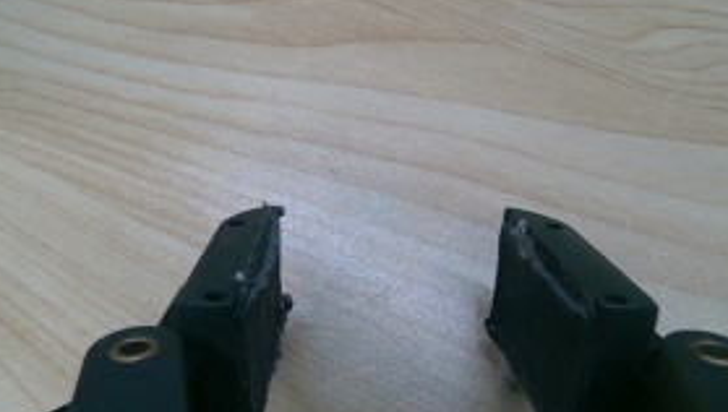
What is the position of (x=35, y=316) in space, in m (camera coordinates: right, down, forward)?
(-0.069, 0.023, 0.114)

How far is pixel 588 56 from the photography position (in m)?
0.148

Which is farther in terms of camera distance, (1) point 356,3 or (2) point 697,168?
(1) point 356,3

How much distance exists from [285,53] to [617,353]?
115 mm

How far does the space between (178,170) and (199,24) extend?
0.052m

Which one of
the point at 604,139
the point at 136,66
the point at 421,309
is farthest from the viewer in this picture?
the point at 136,66

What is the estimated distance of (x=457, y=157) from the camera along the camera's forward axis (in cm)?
13.1

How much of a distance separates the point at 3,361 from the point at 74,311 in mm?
16

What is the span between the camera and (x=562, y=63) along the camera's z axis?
5.77 inches

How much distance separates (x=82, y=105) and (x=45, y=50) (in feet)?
0.091

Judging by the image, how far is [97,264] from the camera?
12.0 cm

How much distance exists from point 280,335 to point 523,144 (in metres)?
0.070

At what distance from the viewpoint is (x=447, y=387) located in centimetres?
10.3

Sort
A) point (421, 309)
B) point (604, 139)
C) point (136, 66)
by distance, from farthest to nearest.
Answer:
1. point (136, 66)
2. point (604, 139)
3. point (421, 309)

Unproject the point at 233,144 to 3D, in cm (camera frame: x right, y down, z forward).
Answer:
(-3.2, -1.5, 13.7)

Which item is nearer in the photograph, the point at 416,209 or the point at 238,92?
the point at 416,209

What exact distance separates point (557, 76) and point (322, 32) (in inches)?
2.47

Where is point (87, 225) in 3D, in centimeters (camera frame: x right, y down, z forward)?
(-6.3, 0.4, 12.6)

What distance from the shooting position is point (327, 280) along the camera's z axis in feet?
0.379

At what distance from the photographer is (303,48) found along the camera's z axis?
0.506 feet

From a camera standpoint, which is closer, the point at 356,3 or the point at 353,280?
the point at 353,280

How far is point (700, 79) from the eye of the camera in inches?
5.57

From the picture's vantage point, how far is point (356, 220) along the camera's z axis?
0.405 feet
